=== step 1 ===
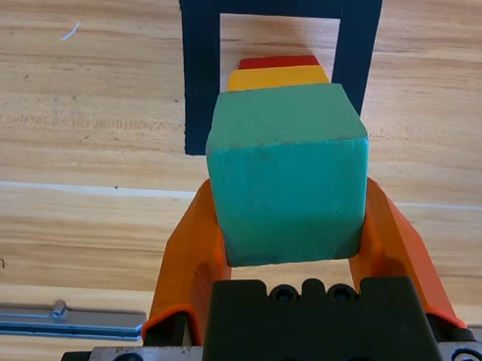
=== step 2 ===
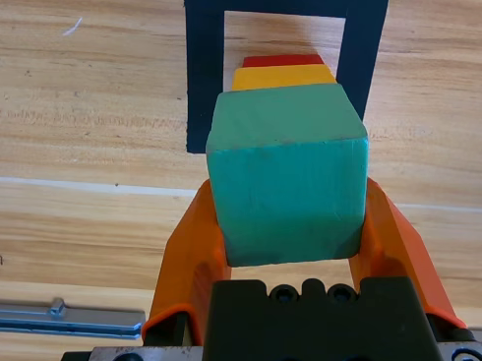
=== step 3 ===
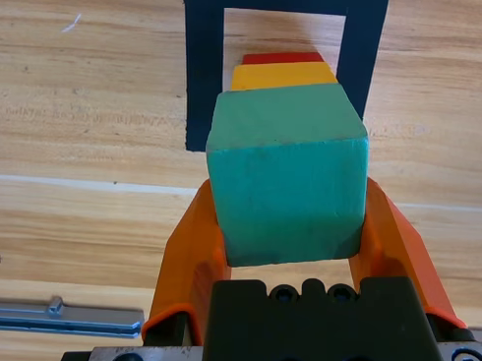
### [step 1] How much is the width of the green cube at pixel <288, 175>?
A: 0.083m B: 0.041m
B: 0.041m

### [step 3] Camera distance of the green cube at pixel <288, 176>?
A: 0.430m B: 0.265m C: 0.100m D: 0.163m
C: 0.100m

